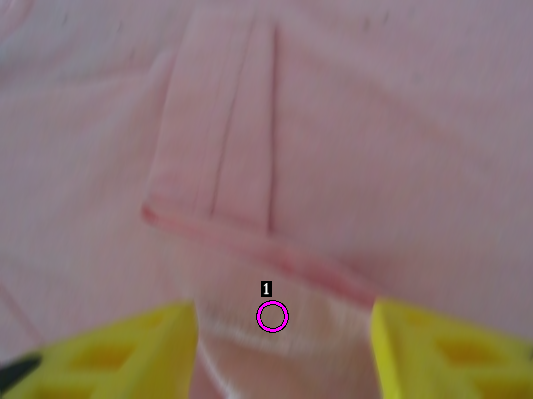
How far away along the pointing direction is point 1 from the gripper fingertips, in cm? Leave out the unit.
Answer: 0.7
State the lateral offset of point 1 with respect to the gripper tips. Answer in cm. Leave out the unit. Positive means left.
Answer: 0.3
